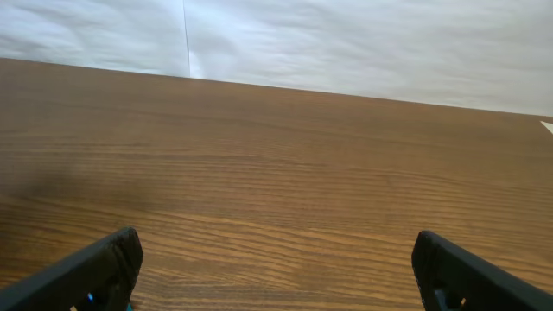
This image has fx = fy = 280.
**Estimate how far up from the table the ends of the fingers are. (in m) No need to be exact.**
approximately 0.16 m

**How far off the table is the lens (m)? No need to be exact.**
approximately 0.25 m

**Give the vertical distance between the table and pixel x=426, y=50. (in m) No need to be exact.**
approximately 0.11 m

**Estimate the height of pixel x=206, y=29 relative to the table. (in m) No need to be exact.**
approximately 0.11 m

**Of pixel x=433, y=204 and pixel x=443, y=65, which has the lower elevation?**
pixel x=433, y=204

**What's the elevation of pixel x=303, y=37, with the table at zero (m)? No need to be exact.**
approximately 0.11 m

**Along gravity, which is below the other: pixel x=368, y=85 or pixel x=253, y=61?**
pixel x=368, y=85

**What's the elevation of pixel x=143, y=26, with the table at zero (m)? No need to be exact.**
approximately 0.10 m

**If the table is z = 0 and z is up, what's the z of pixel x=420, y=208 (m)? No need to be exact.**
approximately 0.00 m

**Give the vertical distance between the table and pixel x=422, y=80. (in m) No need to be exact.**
approximately 0.05 m

